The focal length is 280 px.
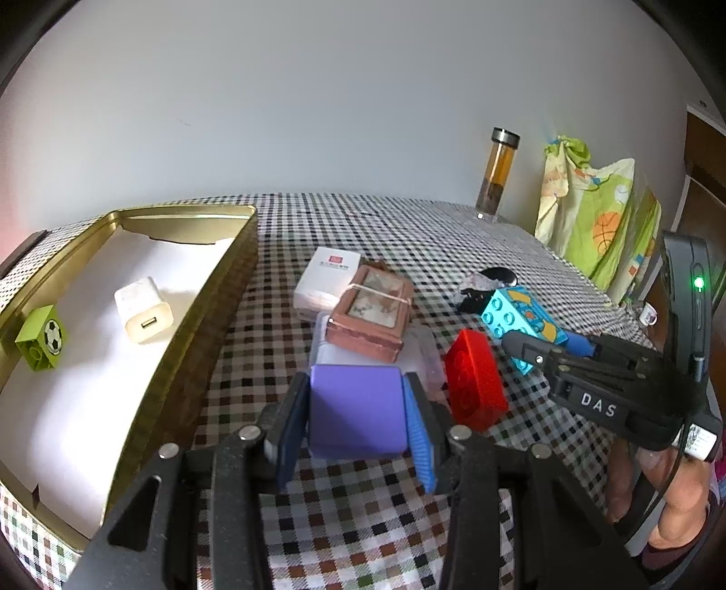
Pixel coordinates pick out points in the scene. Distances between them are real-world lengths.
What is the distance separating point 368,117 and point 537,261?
0.40m

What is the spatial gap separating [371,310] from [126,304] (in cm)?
16.8

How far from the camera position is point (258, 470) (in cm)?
6.4

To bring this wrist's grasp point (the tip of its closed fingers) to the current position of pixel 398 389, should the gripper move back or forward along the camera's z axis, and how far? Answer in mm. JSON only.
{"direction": "back", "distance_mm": 23}

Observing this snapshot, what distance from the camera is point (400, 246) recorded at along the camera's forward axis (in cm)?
33.2

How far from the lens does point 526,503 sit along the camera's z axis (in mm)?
49

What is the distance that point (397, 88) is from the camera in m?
0.38

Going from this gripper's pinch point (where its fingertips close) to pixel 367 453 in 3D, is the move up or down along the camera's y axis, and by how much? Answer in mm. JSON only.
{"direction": "down", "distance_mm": 20}

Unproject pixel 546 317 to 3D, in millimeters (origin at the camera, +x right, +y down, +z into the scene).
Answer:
(149, 6, 179)

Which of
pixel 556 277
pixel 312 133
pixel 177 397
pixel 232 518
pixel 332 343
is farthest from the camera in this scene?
pixel 312 133

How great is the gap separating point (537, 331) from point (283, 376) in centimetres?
17.4

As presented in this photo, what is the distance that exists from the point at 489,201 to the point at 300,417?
602mm

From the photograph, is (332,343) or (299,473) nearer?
(299,473)

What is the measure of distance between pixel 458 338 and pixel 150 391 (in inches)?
6.88

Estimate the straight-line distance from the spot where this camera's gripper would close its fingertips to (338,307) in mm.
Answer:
43

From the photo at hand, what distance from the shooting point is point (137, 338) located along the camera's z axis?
0.476ft

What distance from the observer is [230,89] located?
308mm

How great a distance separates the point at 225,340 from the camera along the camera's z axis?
173mm

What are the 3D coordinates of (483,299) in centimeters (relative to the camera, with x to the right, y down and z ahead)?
(11.5, -1.0, 22.8)

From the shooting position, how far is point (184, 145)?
340mm

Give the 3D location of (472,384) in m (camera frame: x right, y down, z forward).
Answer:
(0.066, 0.042, 0.142)

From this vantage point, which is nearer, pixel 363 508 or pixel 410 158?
pixel 363 508

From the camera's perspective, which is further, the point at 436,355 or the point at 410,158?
the point at 410,158

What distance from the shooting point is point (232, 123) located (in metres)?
0.35

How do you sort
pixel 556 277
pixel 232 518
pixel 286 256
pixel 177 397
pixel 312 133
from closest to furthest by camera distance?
1. pixel 232 518
2. pixel 177 397
3. pixel 286 256
4. pixel 556 277
5. pixel 312 133

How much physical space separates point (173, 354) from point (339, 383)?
0.07 metres

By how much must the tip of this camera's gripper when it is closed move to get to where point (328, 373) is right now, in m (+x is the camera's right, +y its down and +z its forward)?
(-0.011, -0.009, -0.020)
